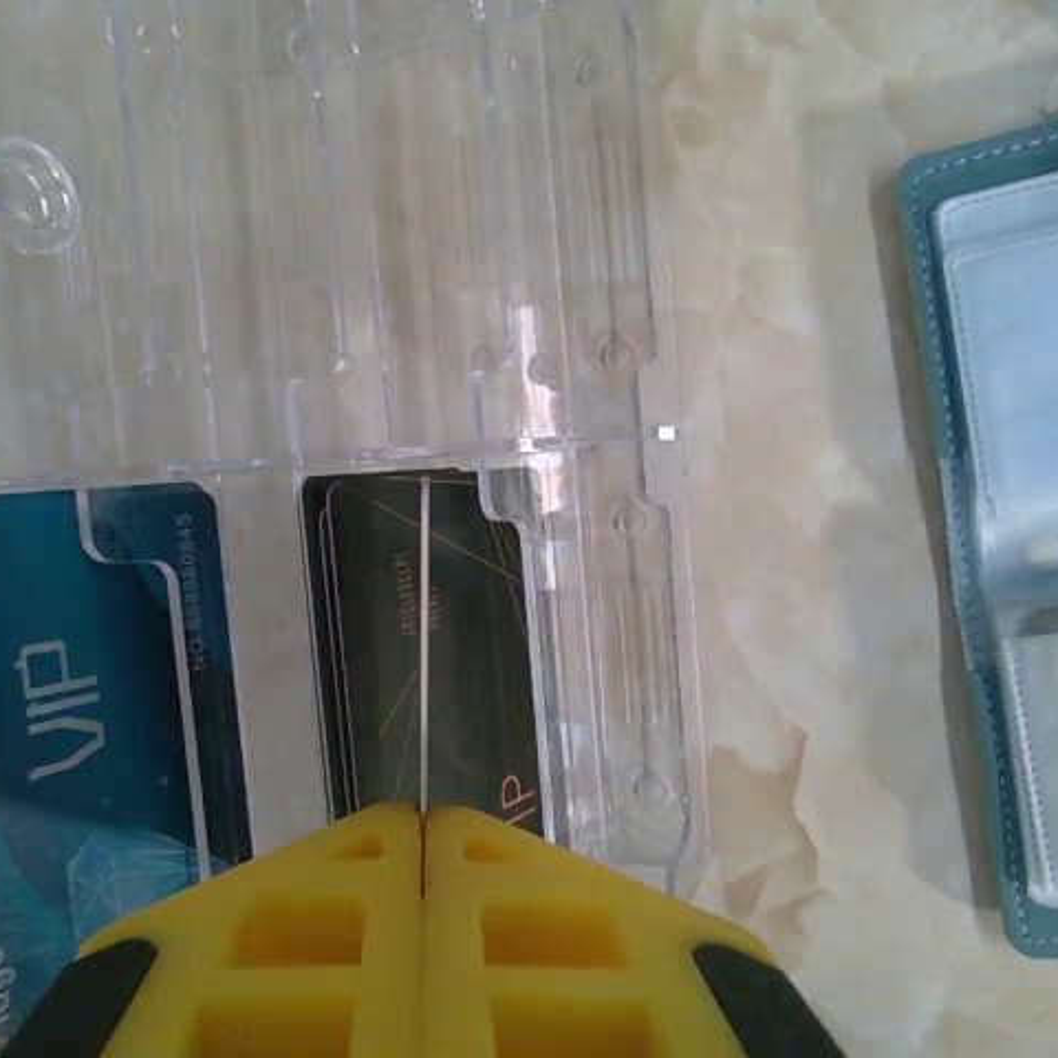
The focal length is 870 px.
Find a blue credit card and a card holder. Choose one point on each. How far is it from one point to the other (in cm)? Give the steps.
Blue credit card: at (38, 688), depth ≈ 13.1 cm
Card holder: at (1021, 221), depth ≈ 15.7 cm
Difference in the image plane ≈ 18.7 cm
Depth difference = 15.7 − 13.1 = 2.6 cm
Straight-line distance = √(difference in the image plane² + depth difference²) = √(18.7² + 2.6²) = 18.9 cm
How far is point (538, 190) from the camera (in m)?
0.20
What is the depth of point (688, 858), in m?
0.20
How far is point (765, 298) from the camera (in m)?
0.18
